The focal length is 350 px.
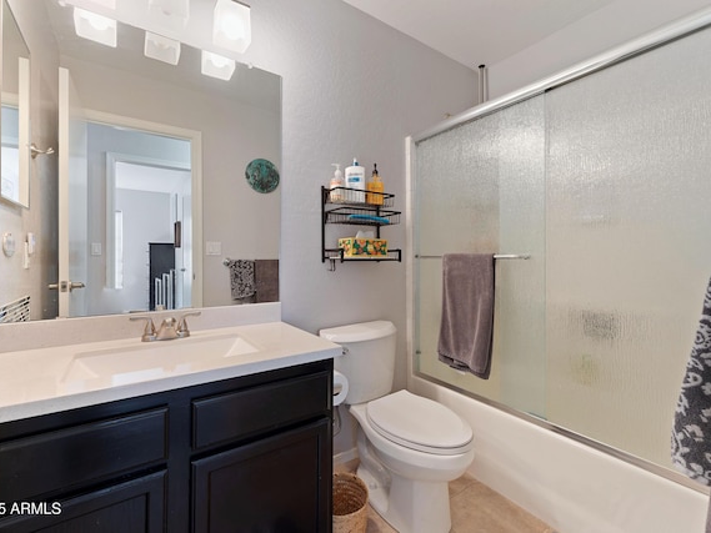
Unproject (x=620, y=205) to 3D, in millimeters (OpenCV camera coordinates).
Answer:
(994, -229, 1256)

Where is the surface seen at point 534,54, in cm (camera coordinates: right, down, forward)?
(108, -128, 204)

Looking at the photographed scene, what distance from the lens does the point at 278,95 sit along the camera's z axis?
5.11ft

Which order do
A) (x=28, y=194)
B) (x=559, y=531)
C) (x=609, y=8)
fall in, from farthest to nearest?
(x=609, y=8) → (x=559, y=531) → (x=28, y=194)

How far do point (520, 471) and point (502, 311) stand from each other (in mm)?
693

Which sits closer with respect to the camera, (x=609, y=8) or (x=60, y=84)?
(x=60, y=84)

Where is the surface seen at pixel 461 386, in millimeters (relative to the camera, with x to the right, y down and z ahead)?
(558, 625, 1788)

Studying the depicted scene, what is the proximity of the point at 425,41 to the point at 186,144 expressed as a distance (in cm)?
151

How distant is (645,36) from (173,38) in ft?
5.50

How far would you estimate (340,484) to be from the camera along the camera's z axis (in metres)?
1.46

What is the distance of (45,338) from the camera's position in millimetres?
1126

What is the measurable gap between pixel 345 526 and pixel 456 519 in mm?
500

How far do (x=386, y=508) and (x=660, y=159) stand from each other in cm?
169

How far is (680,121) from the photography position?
111cm

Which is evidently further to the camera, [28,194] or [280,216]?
[280,216]

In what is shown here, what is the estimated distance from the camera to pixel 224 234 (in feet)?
4.79

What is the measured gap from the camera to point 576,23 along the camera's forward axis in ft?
6.01

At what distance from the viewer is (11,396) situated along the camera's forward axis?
0.73 m

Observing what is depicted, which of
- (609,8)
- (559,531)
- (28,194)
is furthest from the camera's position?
(609,8)

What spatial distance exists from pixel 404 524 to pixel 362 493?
193 millimetres

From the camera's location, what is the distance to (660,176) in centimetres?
116

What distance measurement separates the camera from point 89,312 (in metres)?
1.21

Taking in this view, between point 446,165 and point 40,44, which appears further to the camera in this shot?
point 446,165
